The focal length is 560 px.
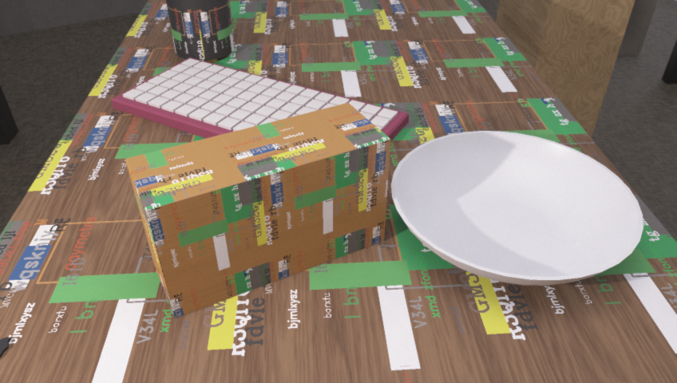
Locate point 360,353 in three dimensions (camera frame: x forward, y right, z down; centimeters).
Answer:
(36.0, 1.4, 10.5)

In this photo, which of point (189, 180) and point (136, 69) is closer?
point (189, 180)

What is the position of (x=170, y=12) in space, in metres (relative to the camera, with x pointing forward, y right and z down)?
(0.690, -0.208, -0.222)

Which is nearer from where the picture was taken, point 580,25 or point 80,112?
point 80,112

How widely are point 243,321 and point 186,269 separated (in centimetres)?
5.4

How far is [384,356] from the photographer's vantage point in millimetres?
358

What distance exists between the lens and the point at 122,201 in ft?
1.601

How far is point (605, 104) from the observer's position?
2476 mm

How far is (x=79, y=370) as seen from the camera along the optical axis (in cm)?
35.0

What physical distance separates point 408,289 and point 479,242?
0.076 metres

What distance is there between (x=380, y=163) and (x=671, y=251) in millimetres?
245

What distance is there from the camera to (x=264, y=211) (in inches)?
14.50

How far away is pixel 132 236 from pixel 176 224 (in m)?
0.131

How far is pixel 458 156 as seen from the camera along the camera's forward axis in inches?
19.75

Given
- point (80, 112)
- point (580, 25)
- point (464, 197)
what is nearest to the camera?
point (464, 197)

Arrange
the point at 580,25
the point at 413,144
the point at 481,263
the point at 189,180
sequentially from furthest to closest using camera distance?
the point at 580,25, the point at 413,144, the point at 481,263, the point at 189,180

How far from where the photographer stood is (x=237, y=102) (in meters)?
0.599

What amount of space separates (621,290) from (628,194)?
7.7 cm

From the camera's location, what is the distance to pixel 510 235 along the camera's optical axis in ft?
1.461

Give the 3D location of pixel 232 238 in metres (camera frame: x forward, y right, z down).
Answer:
(0.368, -0.070, 0.031)

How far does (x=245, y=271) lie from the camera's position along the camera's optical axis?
39.0 cm

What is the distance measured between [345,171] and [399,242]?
9.4cm
